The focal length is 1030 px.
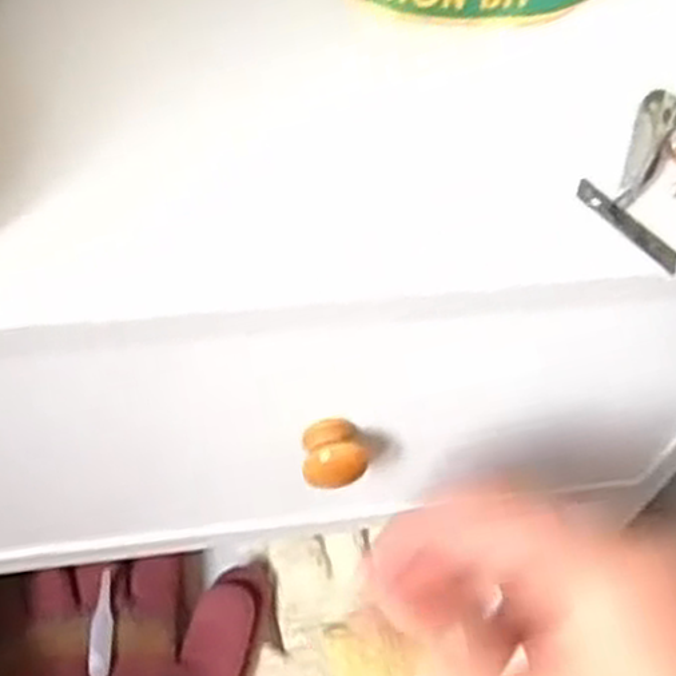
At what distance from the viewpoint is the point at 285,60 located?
1.307ft

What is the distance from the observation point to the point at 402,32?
41.2cm

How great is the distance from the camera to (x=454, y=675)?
31.8 centimetres

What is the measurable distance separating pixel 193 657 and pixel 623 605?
23.6 centimetres

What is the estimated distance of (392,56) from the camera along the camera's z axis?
15.99 inches

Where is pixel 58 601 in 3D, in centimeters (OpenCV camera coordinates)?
(-13.1, 12.4, 46.3)

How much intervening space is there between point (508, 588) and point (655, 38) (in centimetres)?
19.9

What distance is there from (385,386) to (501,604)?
10.2cm

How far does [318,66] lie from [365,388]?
0.12 m

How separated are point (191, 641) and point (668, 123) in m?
0.29

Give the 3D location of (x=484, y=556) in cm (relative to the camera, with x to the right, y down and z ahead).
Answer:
(4.0, 6.3, 30.8)

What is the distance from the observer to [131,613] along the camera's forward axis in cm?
47.2

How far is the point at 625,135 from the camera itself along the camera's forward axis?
363mm

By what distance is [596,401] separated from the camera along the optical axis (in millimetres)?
413

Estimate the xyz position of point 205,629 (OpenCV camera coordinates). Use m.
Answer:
(-0.062, 0.135, 0.468)

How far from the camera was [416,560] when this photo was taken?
324 mm

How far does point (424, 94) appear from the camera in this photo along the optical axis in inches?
15.49

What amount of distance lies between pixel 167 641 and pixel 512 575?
22.4 centimetres
